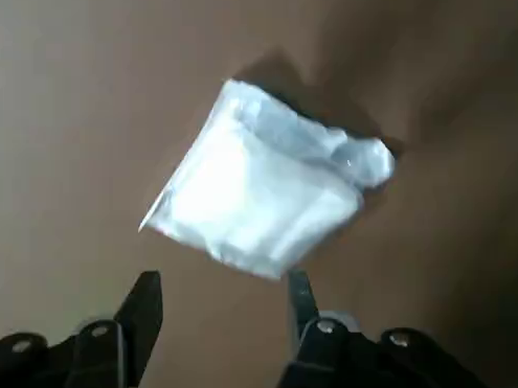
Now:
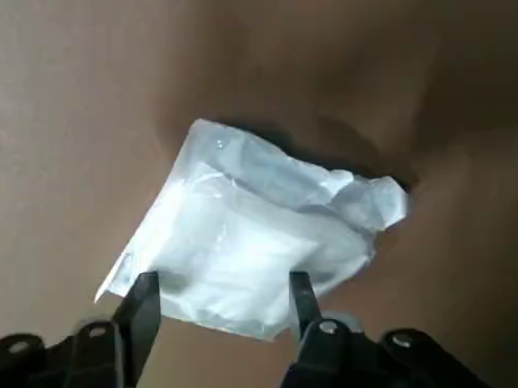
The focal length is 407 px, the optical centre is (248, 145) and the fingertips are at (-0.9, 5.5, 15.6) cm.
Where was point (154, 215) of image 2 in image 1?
[190, 159]
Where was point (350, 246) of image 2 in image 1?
[342, 196]
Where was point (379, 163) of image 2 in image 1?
[373, 131]
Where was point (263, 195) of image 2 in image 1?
[275, 146]
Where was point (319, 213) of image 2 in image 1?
[319, 165]
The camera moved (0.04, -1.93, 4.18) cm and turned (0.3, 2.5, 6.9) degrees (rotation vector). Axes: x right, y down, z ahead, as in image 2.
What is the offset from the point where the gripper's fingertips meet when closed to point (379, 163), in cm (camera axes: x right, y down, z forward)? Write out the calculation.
Same point in image 1: (373, 131)
Lens distortion: small
With the camera's turn undone = (373, 131) rotated by (-0.3, -2.5, -6.9) degrees = (351, 120)
Parallax in y = 120 - 163 = -43 px
Pixels from centre = 120 - 145 = -25 px
Depth = (focal length * move down - pixels from centre * move ahead) / parallax = (407 * (-1.93) - (-25) * 4.18) / (-43) = (-785.51 - (-104.5)) / (-43) = -681.01 / (-43) = 15.8 cm
Right of the camera = (x - centre x) * depth / focal length = (379 - 248) * 15.8 / 407 = 5.1 cm
Down from the camera = (y - centre y) * depth / focal length = (163 - 145) * 15.8 / 407 = 0.7 cm
Offset = (right, down, depth) - fingertips = (5.1, 0.7, 15.8) - (-0.9, 5.5, 15.6) = (6.0, -4.8, 0.2) cm
Is that point where the fingertips would close? no
